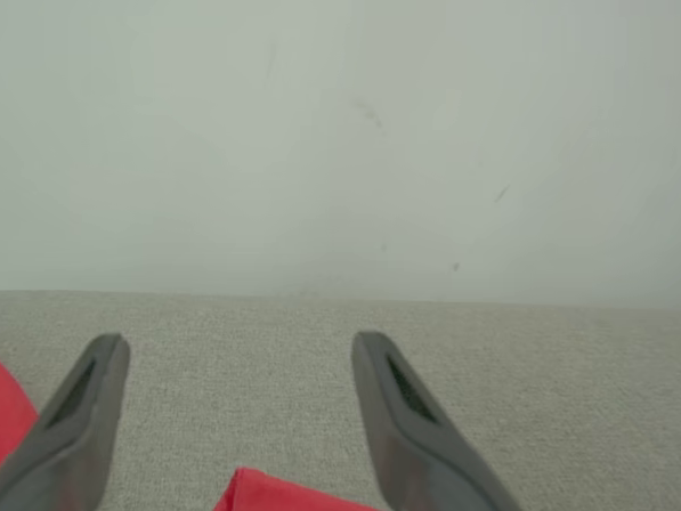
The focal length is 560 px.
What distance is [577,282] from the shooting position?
0.742 metres

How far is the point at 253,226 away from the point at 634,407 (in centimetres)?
41.1

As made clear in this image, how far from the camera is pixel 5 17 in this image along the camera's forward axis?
1.590 feet

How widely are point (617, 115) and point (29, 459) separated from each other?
2.242 feet

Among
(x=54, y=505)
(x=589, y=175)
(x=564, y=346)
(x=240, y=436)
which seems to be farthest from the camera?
(x=589, y=175)

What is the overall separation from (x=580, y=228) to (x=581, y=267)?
5.4 cm

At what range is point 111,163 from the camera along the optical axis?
567 mm

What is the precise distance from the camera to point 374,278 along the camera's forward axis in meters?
0.693

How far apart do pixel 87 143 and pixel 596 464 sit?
0.512m

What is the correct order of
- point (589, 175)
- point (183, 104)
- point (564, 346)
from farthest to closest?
point (589, 175), point (183, 104), point (564, 346)

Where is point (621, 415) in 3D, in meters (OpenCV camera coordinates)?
(0.139, 0.082, 0.314)

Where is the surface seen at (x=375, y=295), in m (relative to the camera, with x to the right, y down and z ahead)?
(0.040, 0.051, 0.704)

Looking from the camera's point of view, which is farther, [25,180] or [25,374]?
[25,180]

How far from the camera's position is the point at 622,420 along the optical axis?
0.311 m

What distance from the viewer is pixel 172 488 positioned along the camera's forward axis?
227 mm

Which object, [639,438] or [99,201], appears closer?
[639,438]

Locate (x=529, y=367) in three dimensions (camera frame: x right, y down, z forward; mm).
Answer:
(105, 65, 347)

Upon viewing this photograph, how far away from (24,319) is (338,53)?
1.258ft

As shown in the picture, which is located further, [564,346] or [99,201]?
[99,201]

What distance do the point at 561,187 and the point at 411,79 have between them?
216mm

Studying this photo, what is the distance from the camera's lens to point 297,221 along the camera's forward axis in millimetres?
638

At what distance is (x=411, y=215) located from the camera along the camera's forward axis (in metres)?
0.659

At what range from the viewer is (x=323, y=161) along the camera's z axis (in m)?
0.611
